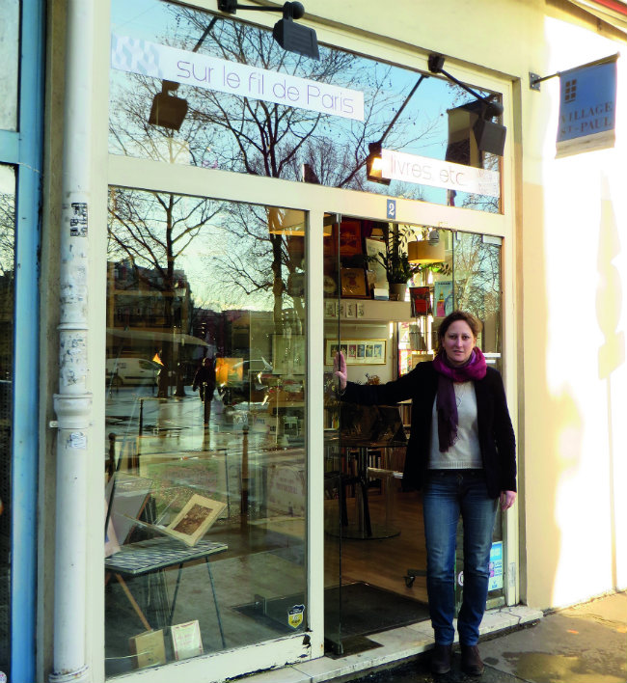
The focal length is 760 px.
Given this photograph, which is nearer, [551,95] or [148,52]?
[148,52]

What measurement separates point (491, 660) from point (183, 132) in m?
3.26

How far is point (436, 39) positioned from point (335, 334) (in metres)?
1.92

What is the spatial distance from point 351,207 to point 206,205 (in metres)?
0.88

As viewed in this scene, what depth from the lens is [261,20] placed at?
392 cm

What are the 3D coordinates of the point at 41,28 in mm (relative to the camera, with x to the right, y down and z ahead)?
(-1163, -1341, 3244)

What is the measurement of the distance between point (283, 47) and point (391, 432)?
4.10m

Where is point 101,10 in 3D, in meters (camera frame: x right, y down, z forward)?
(-0.94, -1.48, 3.38)

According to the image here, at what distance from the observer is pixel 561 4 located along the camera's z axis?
5.22m

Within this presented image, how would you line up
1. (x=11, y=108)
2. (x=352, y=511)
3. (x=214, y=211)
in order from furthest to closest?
(x=352, y=511)
(x=214, y=211)
(x=11, y=108)

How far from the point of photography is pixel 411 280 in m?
7.30

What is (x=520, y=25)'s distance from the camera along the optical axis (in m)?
4.99

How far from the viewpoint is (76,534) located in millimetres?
3061

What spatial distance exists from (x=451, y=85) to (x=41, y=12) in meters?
2.56

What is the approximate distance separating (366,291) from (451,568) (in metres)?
3.85

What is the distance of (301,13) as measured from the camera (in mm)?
3738

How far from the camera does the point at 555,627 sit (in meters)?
4.70

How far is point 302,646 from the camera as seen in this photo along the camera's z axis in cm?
393

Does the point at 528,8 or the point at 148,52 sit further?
the point at 528,8

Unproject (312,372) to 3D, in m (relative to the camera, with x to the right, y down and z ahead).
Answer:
(-0.01, 0.17, 4.03)

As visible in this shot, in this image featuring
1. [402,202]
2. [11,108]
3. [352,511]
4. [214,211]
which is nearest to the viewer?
[11,108]

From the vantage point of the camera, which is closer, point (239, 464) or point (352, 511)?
point (239, 464)

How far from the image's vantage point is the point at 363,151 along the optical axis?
4402 millimetres
